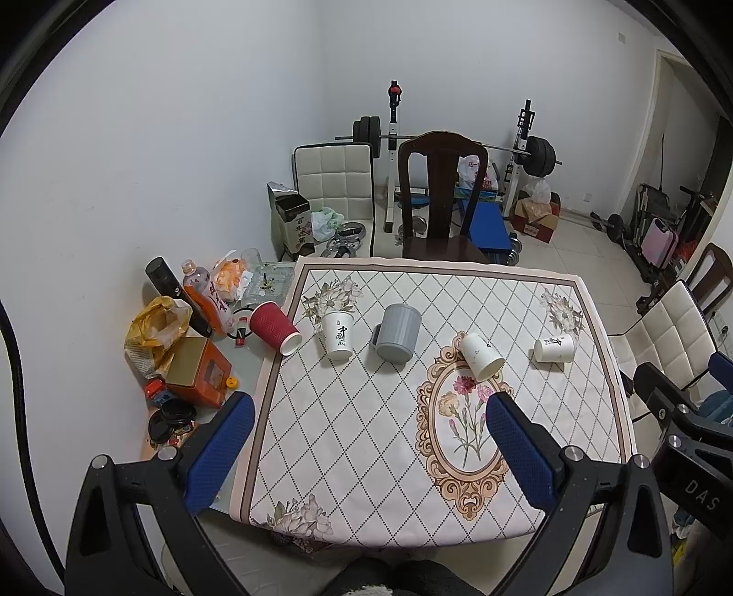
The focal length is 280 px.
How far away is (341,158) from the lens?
4.089 feet

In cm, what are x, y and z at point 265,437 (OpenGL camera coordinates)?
(-20.8, -25.5, -49.7)

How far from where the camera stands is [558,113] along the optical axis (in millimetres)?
1506

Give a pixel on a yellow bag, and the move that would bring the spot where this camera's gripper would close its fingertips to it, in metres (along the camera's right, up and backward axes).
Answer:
(155, 330), offset (-0.450, -0.008, -0.338)

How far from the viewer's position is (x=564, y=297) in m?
0.692

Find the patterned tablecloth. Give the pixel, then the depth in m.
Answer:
(366, 435), 0.502 m

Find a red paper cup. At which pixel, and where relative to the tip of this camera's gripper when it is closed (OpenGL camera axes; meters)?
(273, 328), offset (-0.205, -0.005, -0.450)

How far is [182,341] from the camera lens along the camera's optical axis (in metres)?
0.504

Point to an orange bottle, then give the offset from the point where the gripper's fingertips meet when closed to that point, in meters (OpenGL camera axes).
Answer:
(206, 293), offset (-0.355, 0.073, -0.412)

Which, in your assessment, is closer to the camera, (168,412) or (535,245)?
(168,412)

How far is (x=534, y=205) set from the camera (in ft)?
6.038

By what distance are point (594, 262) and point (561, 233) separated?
1.413 ft

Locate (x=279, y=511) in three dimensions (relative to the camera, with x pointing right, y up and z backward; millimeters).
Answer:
(-165, -370, -403)

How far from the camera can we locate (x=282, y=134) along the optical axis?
1081 millimetres

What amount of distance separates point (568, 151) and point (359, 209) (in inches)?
82.71

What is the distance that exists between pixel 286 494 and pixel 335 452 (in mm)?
130

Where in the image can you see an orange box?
[197, 372]

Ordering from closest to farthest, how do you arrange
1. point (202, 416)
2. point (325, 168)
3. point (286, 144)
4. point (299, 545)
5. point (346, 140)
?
point (202, 416)
point (299, 545)
point (286, 144)
point (325, 168)
point (346, 140)

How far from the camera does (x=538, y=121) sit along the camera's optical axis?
162.3 cm

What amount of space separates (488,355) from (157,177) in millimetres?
833

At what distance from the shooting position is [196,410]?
0.524 m

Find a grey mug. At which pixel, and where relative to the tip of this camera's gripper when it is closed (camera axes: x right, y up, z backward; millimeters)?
[397,332], offset (57, -9, -423)

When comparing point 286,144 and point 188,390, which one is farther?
point 286,144
